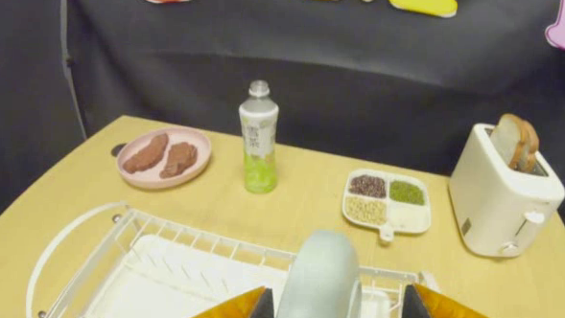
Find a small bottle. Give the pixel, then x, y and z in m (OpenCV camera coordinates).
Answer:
(258,138), at (-0.040, -0.039, 0.511)

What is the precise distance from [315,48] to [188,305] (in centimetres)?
59.3

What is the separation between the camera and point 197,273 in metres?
0.396

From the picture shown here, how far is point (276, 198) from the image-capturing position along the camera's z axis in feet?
1.877

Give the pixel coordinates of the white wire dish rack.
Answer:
(105,269)

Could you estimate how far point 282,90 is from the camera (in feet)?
2.293

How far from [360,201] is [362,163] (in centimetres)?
17.7

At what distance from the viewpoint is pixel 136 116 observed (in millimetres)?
843

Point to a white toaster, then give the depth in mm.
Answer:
(503, 197), 355 mm

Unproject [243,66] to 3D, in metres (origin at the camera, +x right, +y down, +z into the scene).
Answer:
(-0.099, -0.245, 0.689)

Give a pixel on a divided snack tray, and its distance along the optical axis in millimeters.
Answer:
(388, 202), 543 millimeters

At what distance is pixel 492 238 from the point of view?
38.8 centimetres

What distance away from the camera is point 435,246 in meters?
0.463

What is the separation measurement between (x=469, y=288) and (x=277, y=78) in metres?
0.619

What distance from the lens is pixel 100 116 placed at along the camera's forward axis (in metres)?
0.846

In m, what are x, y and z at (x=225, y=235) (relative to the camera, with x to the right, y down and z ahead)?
(-0.093, 0.136, 0.472)

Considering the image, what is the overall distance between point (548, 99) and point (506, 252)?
0.451 m

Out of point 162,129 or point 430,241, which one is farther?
point 162,129

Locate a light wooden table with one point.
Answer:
(546, 287)

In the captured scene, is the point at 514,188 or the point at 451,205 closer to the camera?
the point at 514,188

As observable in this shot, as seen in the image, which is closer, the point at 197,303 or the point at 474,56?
the point at 197,303

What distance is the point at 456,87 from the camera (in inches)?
22.90
